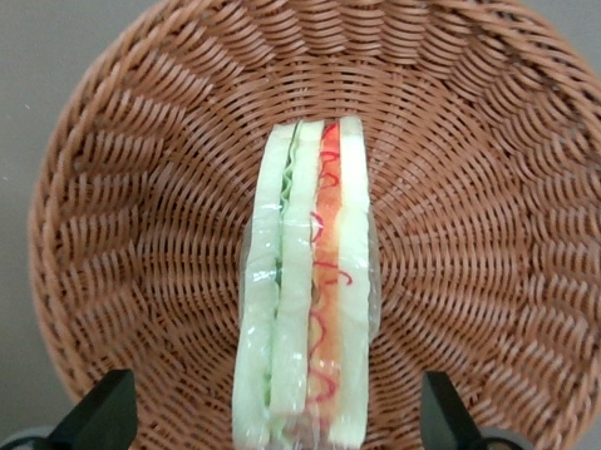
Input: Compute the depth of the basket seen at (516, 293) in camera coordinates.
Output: 0.269m
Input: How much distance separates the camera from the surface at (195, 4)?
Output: 0.209m
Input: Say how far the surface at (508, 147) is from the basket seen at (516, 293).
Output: 0.082m
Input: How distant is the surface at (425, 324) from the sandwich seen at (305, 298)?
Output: 0.122m
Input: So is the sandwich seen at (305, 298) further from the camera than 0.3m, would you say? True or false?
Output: false
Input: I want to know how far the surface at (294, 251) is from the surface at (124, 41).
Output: 0.122m
